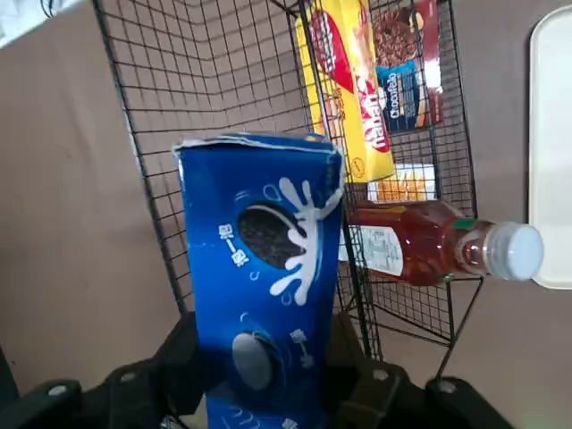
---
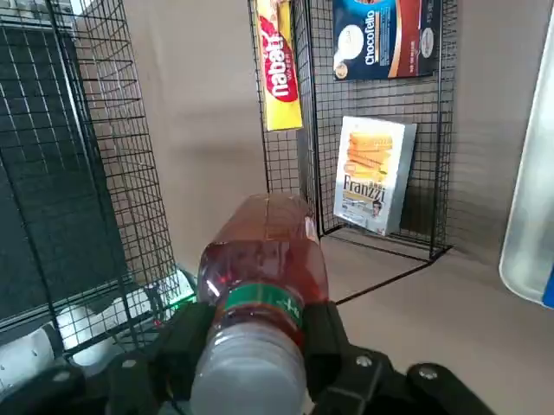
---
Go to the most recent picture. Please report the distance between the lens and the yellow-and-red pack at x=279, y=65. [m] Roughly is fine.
0.32
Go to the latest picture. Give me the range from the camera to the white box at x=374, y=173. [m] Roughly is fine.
0.47
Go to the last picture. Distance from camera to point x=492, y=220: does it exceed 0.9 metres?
No.
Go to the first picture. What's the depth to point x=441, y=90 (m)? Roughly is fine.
0.47
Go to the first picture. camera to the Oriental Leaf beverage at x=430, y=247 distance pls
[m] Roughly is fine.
0.28
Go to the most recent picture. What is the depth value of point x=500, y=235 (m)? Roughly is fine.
0.41
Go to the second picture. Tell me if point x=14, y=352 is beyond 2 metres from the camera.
No.
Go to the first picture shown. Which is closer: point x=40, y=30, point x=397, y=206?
point x=397, y=206
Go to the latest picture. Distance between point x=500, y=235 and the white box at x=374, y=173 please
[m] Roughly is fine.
0.17
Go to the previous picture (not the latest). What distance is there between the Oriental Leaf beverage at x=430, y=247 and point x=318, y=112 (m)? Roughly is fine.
0.21
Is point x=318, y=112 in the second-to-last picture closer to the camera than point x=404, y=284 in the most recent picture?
Yes.
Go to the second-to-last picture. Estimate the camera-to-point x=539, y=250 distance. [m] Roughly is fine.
0.24
